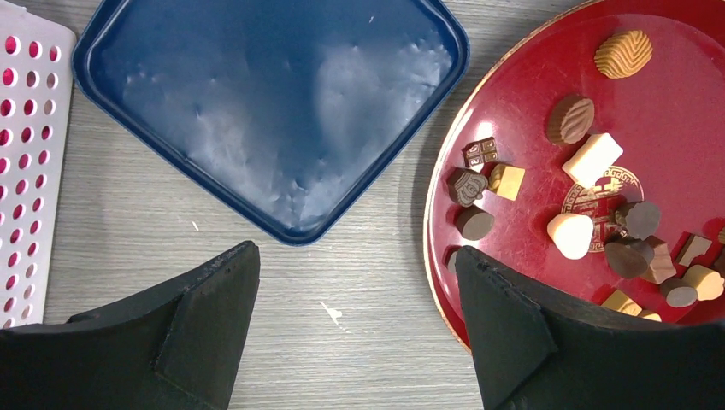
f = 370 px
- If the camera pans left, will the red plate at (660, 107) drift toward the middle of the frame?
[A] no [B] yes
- [A]
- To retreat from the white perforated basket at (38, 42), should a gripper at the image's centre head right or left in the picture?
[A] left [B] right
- [B]
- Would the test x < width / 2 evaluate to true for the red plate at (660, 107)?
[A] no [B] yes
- [A]
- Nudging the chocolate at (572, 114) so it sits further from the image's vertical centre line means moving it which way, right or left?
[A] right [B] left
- [A]
